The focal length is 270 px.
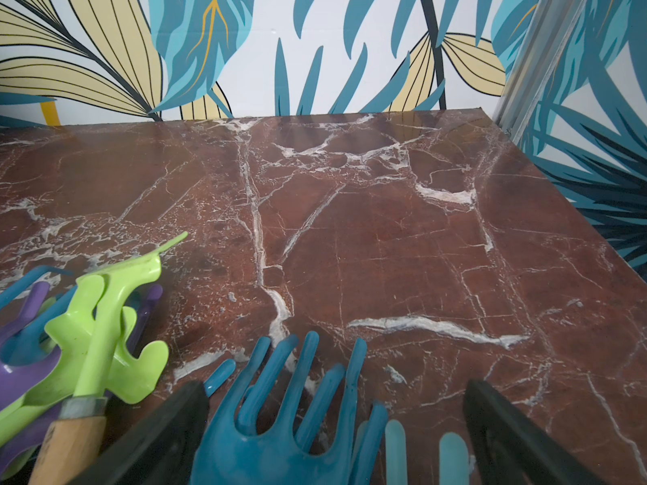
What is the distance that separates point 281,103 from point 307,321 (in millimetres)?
324

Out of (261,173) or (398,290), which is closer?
(398,290)

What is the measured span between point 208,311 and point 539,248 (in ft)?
0.965

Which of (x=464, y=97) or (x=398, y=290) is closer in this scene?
(x=398, y=290)

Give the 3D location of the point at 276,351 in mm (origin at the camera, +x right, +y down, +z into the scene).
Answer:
(-30, 67, 182)

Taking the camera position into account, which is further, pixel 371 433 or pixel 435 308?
pixel 435 308

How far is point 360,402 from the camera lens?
174mm

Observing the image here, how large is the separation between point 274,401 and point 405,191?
0.751 ft

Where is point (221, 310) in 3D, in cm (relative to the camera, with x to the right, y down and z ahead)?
(-7.9, 4.9, 21.8)

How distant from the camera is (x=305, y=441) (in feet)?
0.492

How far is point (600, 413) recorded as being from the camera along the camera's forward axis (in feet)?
0.538

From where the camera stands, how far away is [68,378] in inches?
6.45

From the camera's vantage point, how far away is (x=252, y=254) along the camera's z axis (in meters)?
0.251

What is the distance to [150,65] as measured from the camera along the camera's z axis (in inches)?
14.54

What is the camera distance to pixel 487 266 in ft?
0.772

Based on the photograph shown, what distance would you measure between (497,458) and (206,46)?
454 millimetres

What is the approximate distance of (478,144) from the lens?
35.6 centimetres

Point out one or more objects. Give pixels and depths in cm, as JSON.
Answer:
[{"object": "pale aqua tines", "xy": [394, 437], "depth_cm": 15.8}, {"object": "rake", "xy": [284, 428], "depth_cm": 14.8}]
